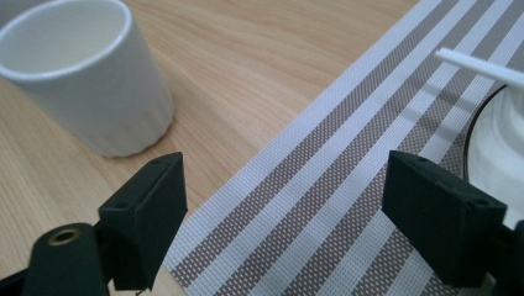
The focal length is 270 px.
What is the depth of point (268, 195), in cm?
14.7
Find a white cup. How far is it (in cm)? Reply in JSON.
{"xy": [80, 41], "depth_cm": 15.1}
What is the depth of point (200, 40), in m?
0.225
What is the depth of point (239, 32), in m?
0.226
